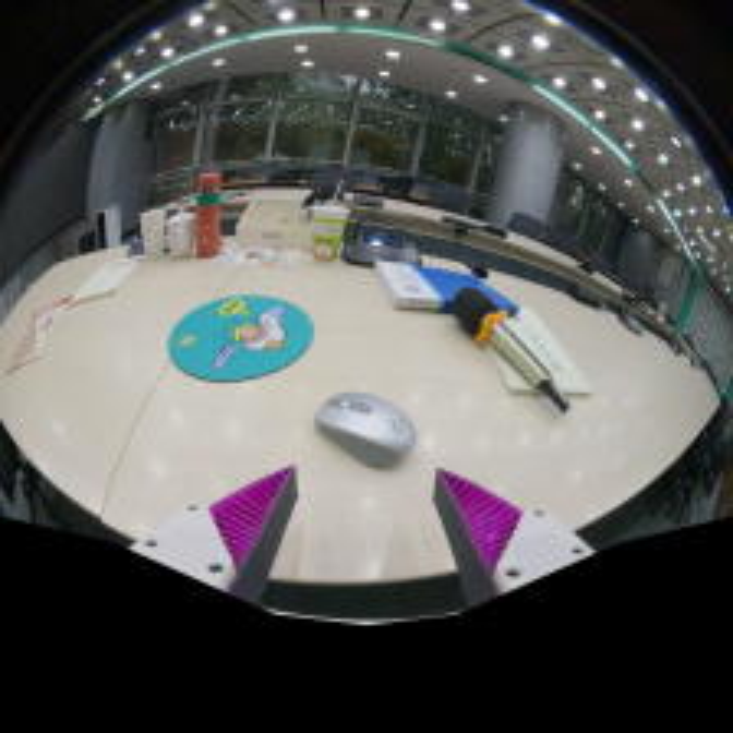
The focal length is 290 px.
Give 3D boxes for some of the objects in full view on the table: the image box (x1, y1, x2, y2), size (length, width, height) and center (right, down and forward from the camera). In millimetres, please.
1. silver computer mouse: [314, 393, 416, 468], [89, 54, 35], [0, 61, 270] mm

